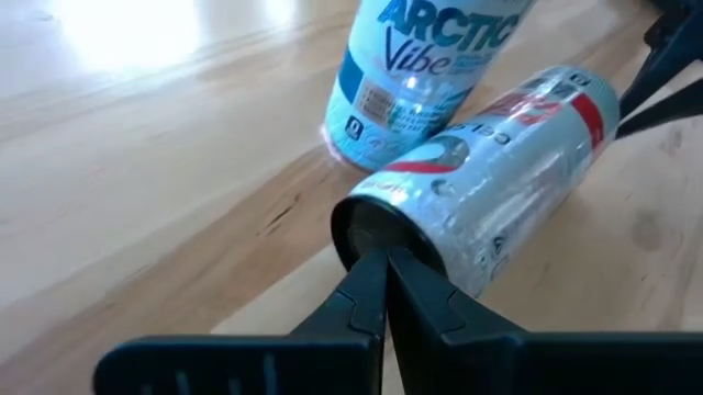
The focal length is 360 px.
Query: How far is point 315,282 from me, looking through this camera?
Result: approx. 14.2 cm
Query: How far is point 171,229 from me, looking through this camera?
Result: approx. 13.7 cm
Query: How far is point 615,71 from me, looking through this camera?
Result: approx. 31.1 cm
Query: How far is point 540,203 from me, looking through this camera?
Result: approx. 13.0 cm
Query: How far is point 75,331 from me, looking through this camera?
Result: approx. 11.3 cm
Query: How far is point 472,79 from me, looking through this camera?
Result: approx. 12.9 cm
